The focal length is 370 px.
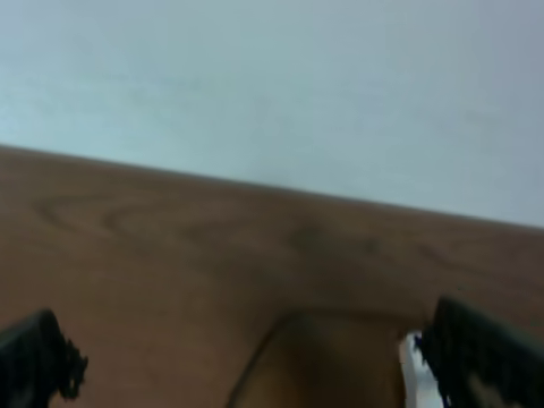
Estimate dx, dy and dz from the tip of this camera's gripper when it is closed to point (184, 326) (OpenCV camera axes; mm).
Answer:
(-80, 91, 274)

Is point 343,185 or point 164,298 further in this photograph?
point 343,185

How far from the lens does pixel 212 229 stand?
1.518 ft

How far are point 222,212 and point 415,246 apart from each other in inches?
9.92

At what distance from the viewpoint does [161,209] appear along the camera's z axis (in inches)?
18.65

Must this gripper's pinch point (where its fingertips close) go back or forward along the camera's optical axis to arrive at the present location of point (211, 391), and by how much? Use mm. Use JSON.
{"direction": "forward", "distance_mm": 236}

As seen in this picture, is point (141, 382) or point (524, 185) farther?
point (524, 185)

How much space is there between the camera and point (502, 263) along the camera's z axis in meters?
0.49

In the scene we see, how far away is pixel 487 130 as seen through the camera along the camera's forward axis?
0.46 meters

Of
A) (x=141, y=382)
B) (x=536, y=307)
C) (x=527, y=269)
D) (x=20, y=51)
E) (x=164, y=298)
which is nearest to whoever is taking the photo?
(x=141, y=382)

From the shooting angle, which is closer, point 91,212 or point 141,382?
point 141,382

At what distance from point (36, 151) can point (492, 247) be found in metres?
0.65

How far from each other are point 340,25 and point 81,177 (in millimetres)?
384

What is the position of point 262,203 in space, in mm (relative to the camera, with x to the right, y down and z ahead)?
(-14, -1, 507)

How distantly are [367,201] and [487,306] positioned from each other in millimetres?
189

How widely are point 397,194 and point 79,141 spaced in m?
0.46

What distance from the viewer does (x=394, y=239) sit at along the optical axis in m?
0.49

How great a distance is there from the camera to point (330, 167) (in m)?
0.51

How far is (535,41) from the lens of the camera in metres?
0.39

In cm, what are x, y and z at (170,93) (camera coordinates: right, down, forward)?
(-12.6, -13.7, 44.5)

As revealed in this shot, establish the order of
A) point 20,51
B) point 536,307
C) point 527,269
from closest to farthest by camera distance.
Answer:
point 20,51, point 536,307, point 527,269

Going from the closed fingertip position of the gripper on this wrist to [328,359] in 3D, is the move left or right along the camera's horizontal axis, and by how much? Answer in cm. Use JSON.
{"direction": "right", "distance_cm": 6.4}

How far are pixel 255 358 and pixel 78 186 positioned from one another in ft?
1.08

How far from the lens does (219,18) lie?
0.38 metres

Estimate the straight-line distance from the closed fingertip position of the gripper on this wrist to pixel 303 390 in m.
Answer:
0.29

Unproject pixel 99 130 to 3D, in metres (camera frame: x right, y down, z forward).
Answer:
(-0.240, -0.102, 0.489)

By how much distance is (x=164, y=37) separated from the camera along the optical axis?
0.40 metres
